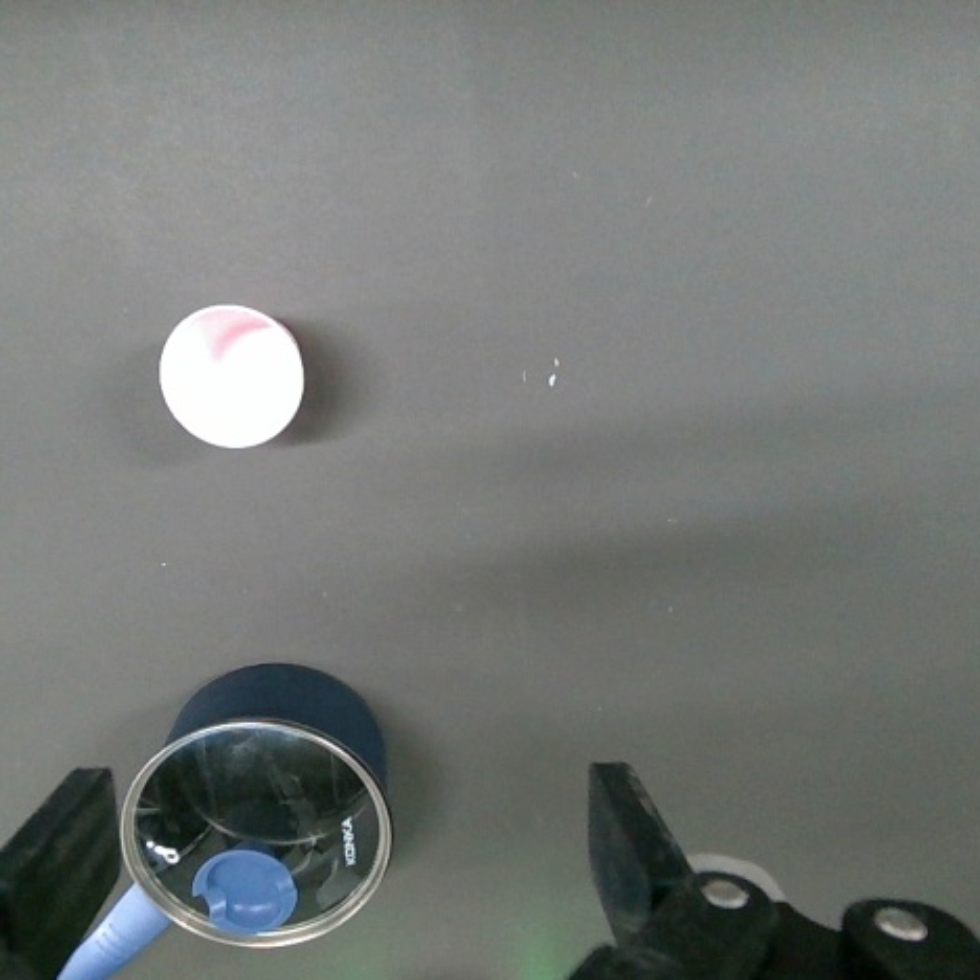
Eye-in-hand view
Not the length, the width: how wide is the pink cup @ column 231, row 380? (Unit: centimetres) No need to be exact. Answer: 8 cm.
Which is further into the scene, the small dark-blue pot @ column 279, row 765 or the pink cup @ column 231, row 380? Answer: The small dark-blue pot.
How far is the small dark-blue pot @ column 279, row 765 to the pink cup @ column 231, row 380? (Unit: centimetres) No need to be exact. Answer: 25 cm.
